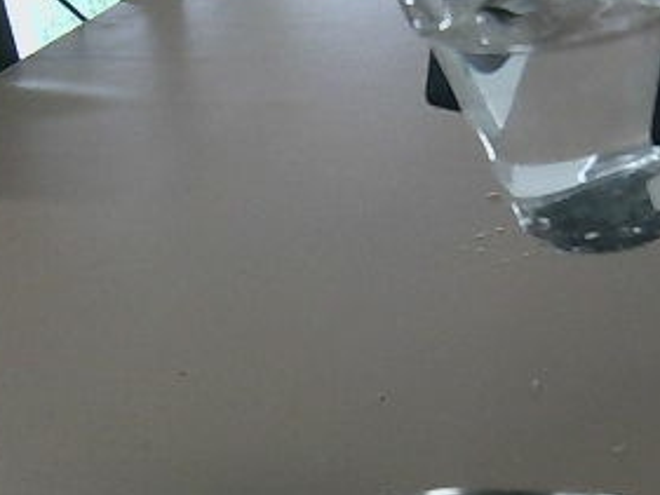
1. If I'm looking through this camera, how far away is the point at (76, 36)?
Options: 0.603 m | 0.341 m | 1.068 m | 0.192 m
1.068 m
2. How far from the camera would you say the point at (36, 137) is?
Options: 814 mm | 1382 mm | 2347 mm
814 mm
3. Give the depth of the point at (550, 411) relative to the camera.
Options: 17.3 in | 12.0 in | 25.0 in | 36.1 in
17.3 in
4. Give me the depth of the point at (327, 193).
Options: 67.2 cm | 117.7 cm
67.2 cm
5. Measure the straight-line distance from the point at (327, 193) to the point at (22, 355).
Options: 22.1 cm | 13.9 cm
22.1 cm
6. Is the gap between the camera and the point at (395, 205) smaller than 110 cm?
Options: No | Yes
Yes
